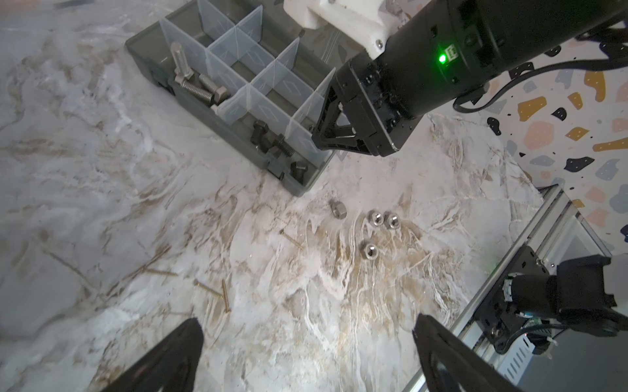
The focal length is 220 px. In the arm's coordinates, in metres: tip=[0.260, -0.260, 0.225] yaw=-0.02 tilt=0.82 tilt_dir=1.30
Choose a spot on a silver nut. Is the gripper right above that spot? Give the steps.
Silver nut: at (339, 210)
Where the gripper would land: (265, 301)
Error right in the image ≈ 0.101 m
Error up in the image ≈ 0.119 m
Image right, in the arm's axes = (cos(yaw), sin(yaw)) = (cos(-0.02), sin(-0.02)) = (1.000, -0.020)
Image up, in the arm's axes = (-sin(yaw), cos(yaw)) = (0.020, 1.000)
Move = error right × image right + error up × image up = 0.101 × (1.000, -0.020) + 0.119 × (0.020, 1.000) = (0.103, 0.117) m
Target = tip + move = (0.260, -0.260) + (0.103, 0.117) = (0.363, -0.143) m
Distance to move = √(0.103² + 0.117²) = 0.156 m
Lined up (within 0.02 m)? 0.156 ≥ 0.02, so no
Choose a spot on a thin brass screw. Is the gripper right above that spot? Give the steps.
Thin brass screw: at (282, 232)
Where the gripper would land: (265, 301)
Error right in the image ≈ 0.018 m
Error up in the image ≈ 0.086 m
Image right, in the arm's axes = (cos(yaw), sin(yaw)) = (cos(-0.02), sin(-0.02)) = (1.000, -0.020)
Image up, in the arm's axes = (-sin(yaw), cos(yaw)) = (0.020, 1.000)
Move = error right × image right + error up × image up = 0.018 × (1.000, -0.020) + 0.086 × (0.020, 1.000) = (0.020, 0.086) m
Target = tip + move = (0.260, -0.260) + (0.020, 0.086) = (0.280, -0.174) m
Distance to move = √(0.020² + 0.086²) = 0.088 m
Lined up (within 0.02 m)? 0.088 ≥ 0.02, so no
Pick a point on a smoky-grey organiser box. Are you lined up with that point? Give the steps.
Smoky-grey organiser box: at (238, 48)
Where the gripper would land: (265, 301)
Error right in the image ≈ -0.067 m
Error up in the image ≈ 0.353 m
Image right, in the arm's axes = (cos(yaw), sin(yaw)) = (cos(-0.02), sin(-0.02)) = (1.000, -0.020)
Image up, in the arm's axes = (-sin(yaw), cos(yaw)) = (0.020, 1.000)
Move = error right × image right + error up × image up = -0.067 × (1.000, -0.020) + 0.353 × (0.020, 1.000) = (-0.060, 0.354) m
Target = tip + move = (0.260, -0.260) + (-0.060, 0.354) = (0.200, 0.094) m
Distance to move = √((-0.060)² + 0.354²) = 0.359 m
Lined up (within 0.02 m)? 0.359 ≥ 0.02, so no
